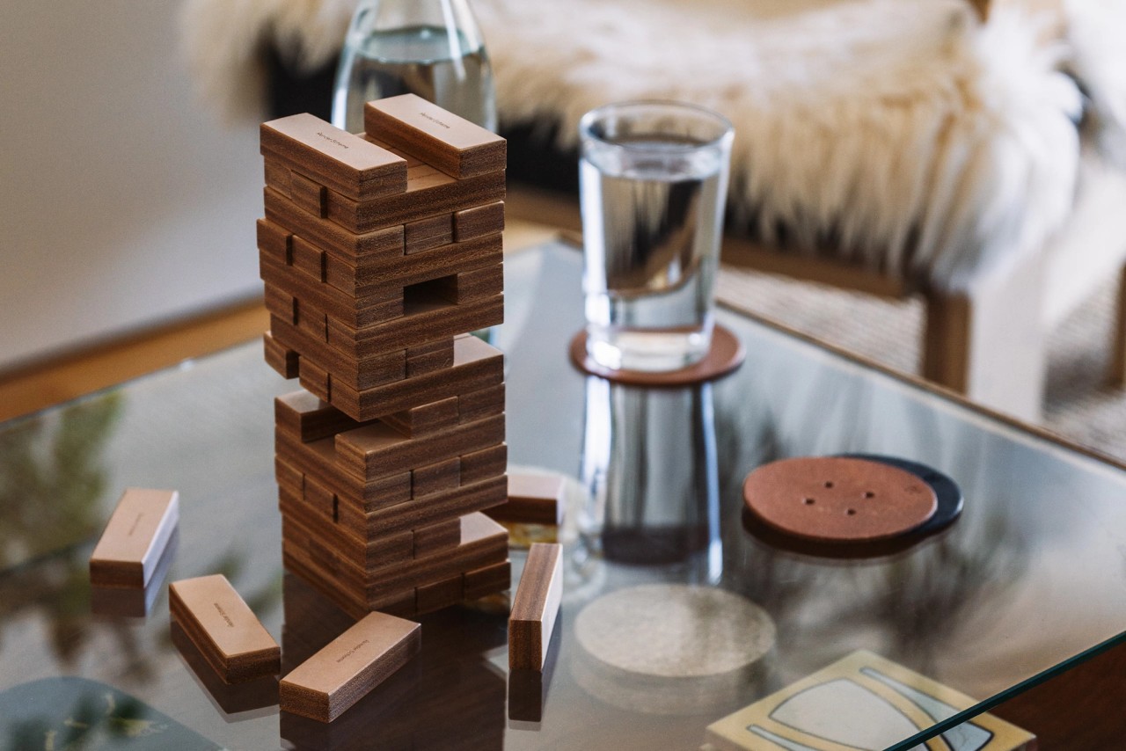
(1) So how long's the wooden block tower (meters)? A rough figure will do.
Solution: 0.21 metres
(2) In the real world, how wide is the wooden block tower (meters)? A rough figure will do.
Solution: 0.10 metres
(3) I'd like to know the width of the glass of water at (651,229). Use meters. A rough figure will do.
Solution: 0.07 metres
